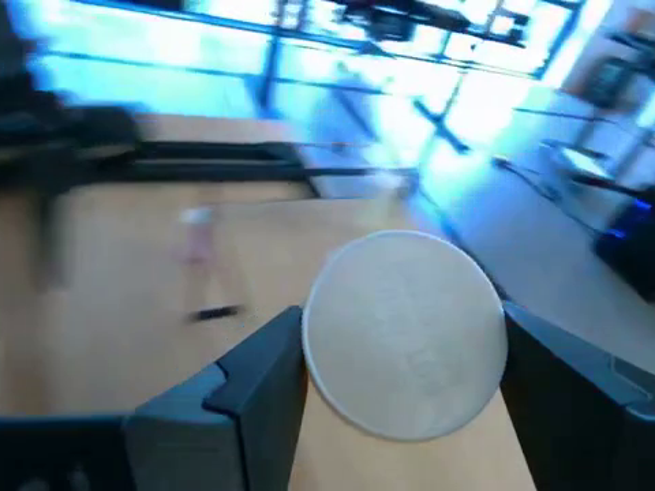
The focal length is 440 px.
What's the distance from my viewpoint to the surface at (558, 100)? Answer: approximately 4.20 metres
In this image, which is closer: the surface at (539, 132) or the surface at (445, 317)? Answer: the surface at (445, 317)
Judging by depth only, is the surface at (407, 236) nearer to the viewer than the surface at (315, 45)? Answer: yes
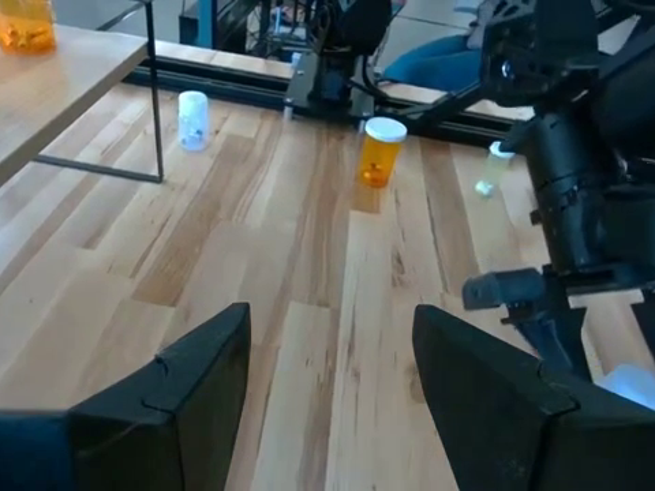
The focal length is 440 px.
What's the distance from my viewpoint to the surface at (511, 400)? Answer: approximately 0.07 metres
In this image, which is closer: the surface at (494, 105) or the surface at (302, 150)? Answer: the surface at (302, 150)
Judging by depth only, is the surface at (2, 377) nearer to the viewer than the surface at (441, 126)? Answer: yes
